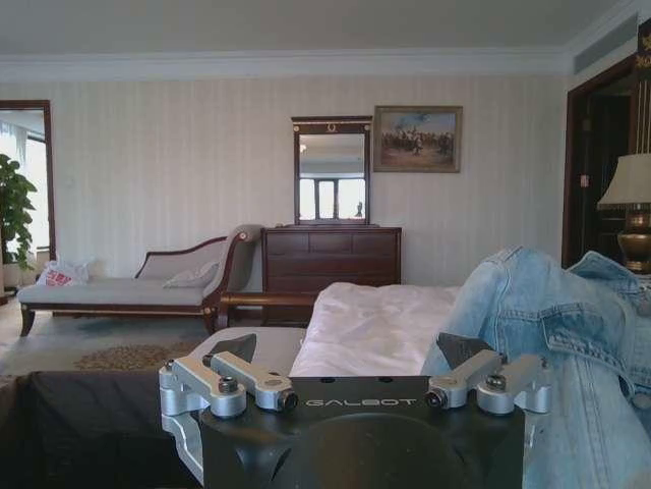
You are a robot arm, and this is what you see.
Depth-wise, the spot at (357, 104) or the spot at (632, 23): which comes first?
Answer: The spot at (632, 23)
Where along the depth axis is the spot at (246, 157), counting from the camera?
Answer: 12.3ft
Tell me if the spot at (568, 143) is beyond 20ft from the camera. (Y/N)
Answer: N
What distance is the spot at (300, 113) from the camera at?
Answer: 12.2ft
